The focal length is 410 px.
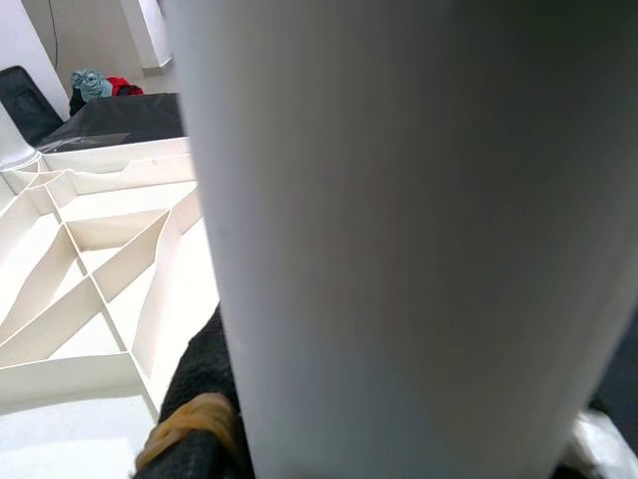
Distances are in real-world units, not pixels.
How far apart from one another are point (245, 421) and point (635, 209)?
63 millimetres

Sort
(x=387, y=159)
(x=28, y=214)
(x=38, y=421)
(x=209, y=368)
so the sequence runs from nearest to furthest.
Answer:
(x=387, y=159), (x=209, y=368), (x=38, y=421), (x=28, y=214)

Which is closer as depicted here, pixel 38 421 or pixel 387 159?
pixel 387 159

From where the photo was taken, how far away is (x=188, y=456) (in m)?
0.06

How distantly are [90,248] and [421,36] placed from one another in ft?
1.26

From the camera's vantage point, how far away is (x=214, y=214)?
55 mm

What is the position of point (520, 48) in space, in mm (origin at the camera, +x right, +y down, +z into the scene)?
(18, -17, 37)

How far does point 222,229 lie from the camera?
5.5 centimetres

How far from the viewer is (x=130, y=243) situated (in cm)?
34.2

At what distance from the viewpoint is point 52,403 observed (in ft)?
0.81

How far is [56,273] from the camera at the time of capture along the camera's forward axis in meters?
0.33

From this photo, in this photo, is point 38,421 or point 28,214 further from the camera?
point 28,214

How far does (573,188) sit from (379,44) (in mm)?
25

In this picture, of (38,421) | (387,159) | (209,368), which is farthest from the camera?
(38,421)

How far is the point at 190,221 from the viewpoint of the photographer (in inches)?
15.31

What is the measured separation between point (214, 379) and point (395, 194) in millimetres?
45

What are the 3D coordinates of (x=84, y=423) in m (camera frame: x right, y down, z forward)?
(-0.139, 0.111, 0.239)

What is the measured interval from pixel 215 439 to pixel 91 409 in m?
0.23

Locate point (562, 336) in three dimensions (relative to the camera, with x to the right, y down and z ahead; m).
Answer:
(0.031, 0.013, 0.052)

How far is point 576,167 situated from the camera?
0.134ft

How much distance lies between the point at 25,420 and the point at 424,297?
0.951ft

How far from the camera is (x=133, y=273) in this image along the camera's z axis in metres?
0.34

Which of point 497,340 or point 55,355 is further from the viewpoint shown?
point 55,355
